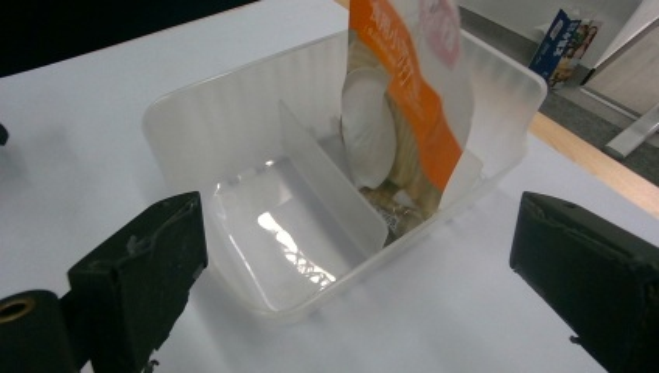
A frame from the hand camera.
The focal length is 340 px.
| farther of the surface at (463, 36) and the upright orange-and-white snack pouch near (412, 86) | the surface at (463, 36) |
| range to the surface at (238, 156) | 27 cm |
| camera distance difference the surface at (592, 67) vs the surface at (614, 187) | 100 cm |
| range the surface at (592, 67) to the upright orange-and-white snack pouch near (412, 86) | 157 cm |
